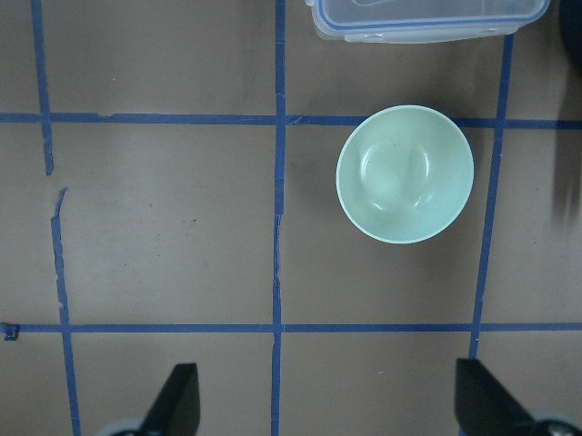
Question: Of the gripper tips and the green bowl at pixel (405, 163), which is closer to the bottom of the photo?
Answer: the gripper tips

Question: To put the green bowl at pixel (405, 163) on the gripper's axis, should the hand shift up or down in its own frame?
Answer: up

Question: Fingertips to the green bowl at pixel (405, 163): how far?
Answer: about 13 inches

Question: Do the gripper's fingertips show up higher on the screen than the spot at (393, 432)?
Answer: yes

